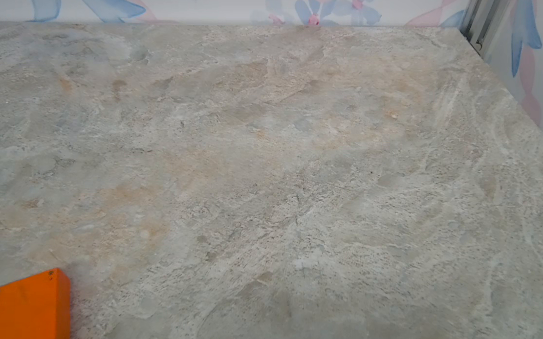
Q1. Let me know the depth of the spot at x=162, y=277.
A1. Approximately 0.198 m.

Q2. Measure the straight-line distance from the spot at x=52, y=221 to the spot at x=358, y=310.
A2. Approximately 0.194 m.

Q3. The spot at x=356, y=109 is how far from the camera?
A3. Approximately 0.295 m.

